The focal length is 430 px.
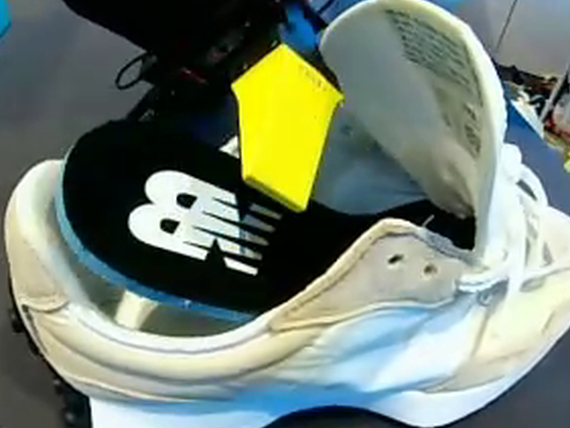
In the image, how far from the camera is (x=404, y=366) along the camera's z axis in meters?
0.150

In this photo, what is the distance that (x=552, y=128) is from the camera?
200.0 cm

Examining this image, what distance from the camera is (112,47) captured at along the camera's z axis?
44.9 cm

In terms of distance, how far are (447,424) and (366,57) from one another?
17.1 centimetres

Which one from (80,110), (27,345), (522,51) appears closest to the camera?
(27,345)

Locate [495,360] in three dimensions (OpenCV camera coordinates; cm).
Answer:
(9.4, 5.9, 16.4)

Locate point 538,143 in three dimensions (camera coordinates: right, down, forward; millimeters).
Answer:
(261, -89, 390)

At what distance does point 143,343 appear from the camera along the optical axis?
11.3cm

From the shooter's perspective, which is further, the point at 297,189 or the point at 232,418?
the point at 232,418

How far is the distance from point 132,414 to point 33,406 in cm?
6.9

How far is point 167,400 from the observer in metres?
0.130

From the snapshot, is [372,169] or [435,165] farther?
[372,169]

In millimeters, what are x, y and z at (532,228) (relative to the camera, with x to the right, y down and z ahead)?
(109, 0, 168)

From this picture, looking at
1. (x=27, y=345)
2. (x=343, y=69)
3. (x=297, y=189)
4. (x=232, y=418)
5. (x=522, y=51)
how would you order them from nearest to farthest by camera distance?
(x=297, y=189), (x=343, y=69), (x=232, y=418), (x=27, y=345), (x=522, y=51)

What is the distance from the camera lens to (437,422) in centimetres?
17.6

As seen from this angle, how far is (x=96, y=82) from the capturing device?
15.32 inches

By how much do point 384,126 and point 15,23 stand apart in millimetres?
684

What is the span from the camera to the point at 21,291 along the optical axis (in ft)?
0.354

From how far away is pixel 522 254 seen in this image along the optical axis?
0.152m

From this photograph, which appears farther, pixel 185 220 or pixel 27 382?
pixel 27 382

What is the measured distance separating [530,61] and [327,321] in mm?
2796

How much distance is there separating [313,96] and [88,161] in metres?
0.068

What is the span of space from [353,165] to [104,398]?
0.434 feet
